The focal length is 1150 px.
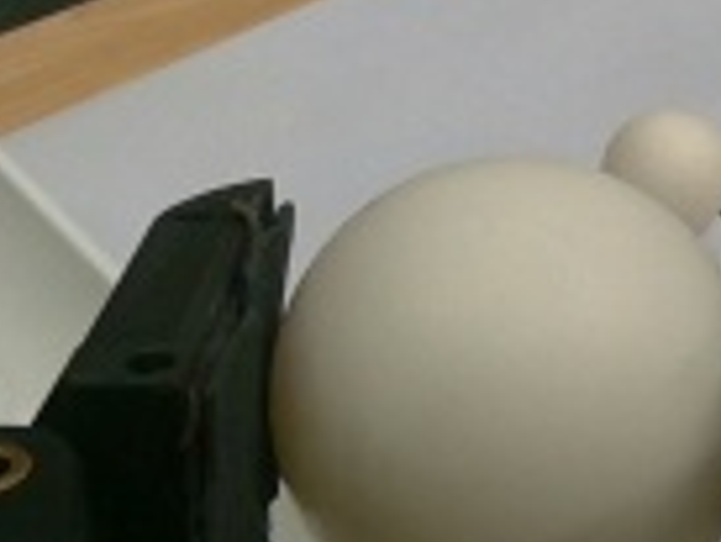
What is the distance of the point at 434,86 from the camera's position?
1.387 feet

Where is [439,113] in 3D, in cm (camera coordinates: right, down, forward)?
(2.8, -5.7, 40.9)

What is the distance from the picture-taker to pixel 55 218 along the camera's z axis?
0.726ft

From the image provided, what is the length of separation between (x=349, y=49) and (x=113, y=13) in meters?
0.127

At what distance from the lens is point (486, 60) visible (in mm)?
437

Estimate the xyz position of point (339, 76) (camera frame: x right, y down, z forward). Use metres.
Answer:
(-0.008, -0.073, 0.430)

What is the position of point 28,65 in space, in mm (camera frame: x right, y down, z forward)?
(-137, -85, 477)

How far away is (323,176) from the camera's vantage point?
38.4 cm

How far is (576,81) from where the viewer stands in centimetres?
42.3

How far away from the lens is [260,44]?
1.473ft

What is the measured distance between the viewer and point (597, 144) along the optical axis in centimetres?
39.5

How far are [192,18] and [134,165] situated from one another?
13.9 cm

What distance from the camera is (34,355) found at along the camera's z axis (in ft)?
0.896

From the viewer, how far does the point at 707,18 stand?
0.457 m

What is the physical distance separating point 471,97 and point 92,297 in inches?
9.01
